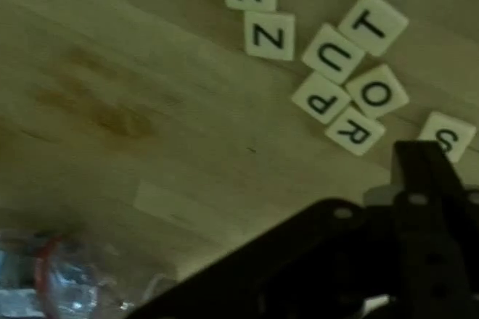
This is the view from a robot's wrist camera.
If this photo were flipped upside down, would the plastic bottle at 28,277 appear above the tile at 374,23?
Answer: yes
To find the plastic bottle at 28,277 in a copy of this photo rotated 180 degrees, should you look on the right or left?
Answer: right
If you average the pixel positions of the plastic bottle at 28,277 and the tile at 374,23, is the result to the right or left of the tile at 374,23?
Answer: left
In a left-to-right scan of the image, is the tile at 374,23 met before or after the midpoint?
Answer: after
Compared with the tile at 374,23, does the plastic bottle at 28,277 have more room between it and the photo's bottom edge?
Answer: no
